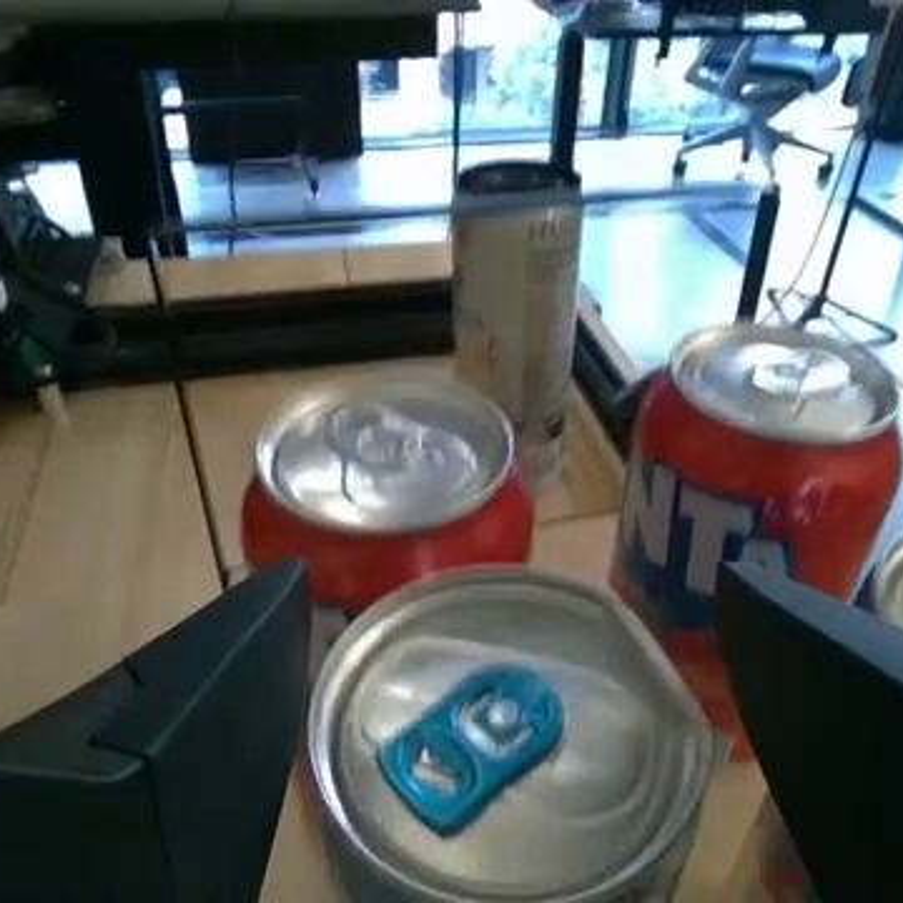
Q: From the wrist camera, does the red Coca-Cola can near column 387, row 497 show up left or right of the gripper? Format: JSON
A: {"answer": "left"}
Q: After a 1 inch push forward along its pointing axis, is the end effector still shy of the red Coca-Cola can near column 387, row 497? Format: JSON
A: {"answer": true}
